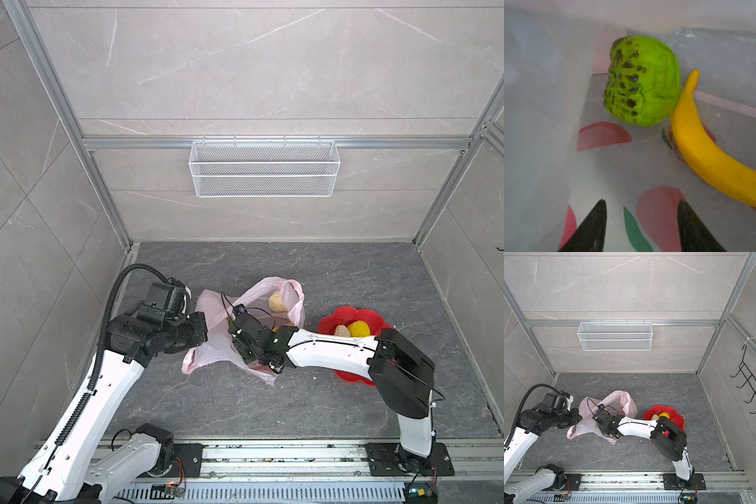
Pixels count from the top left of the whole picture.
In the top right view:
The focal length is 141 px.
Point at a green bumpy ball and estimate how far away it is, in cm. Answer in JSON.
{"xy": [643, 82], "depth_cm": 10.7}
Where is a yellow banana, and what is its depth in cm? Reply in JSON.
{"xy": [722, 165], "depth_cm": 11.7}
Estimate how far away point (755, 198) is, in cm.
11.1
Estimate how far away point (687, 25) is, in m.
0.18
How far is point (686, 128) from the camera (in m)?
0.13
